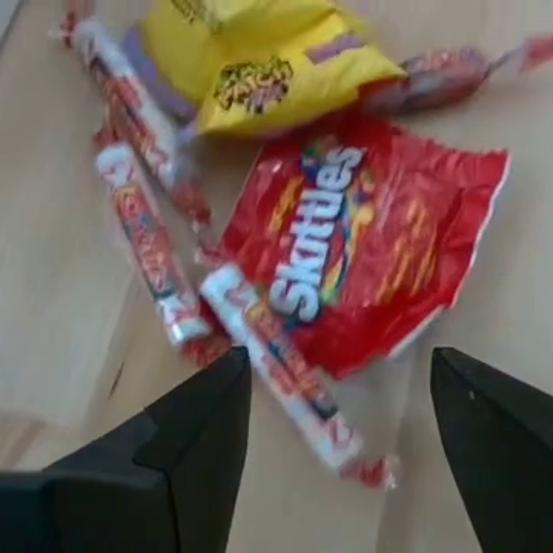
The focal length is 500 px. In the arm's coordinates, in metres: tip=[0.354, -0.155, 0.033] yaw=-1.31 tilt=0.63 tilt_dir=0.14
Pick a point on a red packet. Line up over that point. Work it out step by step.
Red packet: pixel (363, 248)
Spot straight below the gripper: (325, 378)
Offset right in the picture ~ 0.011 m
Offset up in the picture ~ 0.036 m
Picture right, in the arm's axes = (cos(yaw), sin(yaw)) = (cos(-1.31), sin(-1.31)) = (0.258, -0.966)
Picture up, in the arm's axes = (-sin(yaw), cos(yaw)) = (0.966, 0.258)
Move = offset right * picture right + offset up * picture up = 0.011 * (0.258, -0.966) + 0.036 * (0.966, 0.258) = (0.038, -0.001) m
Target = tip + move = (0.354, -0.155) + (0.038, -0.001) = (0.392, -0.156) m
Distance to move = sqrt(0.038**2 + (-0.001)**2) = 0.038 m
Lined up before moving (within 0.02 m)? 0.038 >= 0.02, so no
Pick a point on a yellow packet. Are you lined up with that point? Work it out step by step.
Yellow packet: pixel (264, 63)
Spot straight below the gripper: (325, 378)
Offset right in the picture ~ -0.019 m
Offset up in the picture ~ 0.086 m
Picture right, in the arm's axes = (cos(yaw), sin(yaw)) = (cos(-1.31), sin(-1.31)) = (0.258, -0.966)
Picture up, in the arm's axes = (-sin(yaw), cos(yaw)) = (0.966, 0.258)
Move = offset right * picture right + offset up * picture up = -0.019 * (0.258, -0.966) + 0.086 * (0.966, 0.258) = (0.078, 0.041) m
Target = tip + move = (0.354, -0.155) + (0.078, 0.041) = (0.432, -0.114) m
Distance to move = sqrt(0.078**2 + 0.041**2) = 0.088 m
Lined up (within 0.02 m)? 0.088 >= 0.02, so no
